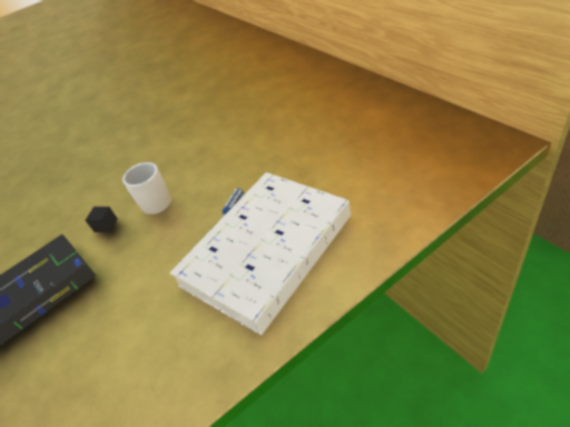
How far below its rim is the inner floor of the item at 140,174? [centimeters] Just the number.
6.4
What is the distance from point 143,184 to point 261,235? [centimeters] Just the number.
22.2
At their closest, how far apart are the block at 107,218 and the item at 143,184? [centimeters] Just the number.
4.1
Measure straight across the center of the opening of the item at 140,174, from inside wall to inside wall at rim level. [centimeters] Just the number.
5.2
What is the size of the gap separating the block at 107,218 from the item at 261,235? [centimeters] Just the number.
19.1
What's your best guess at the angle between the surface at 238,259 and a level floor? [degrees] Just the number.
0
